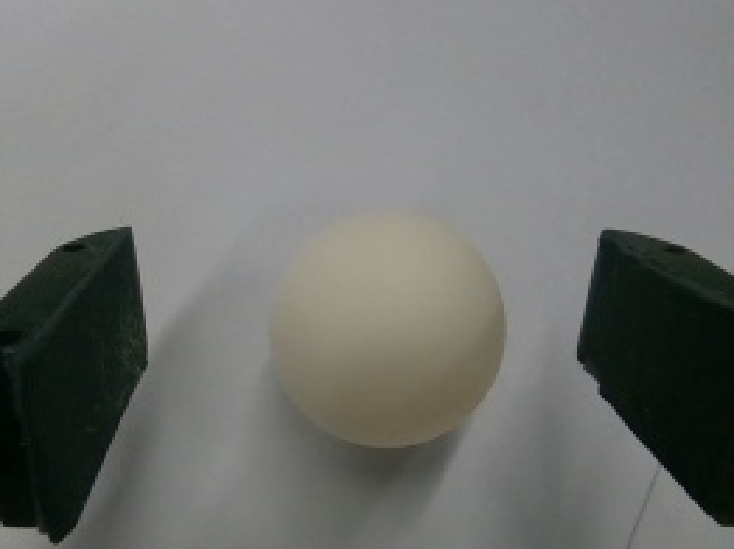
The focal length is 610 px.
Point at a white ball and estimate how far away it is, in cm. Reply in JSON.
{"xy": [388, 320], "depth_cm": 8.7}
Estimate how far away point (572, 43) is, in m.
0.171
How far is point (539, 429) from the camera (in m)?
0.124
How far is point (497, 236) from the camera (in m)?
0.141
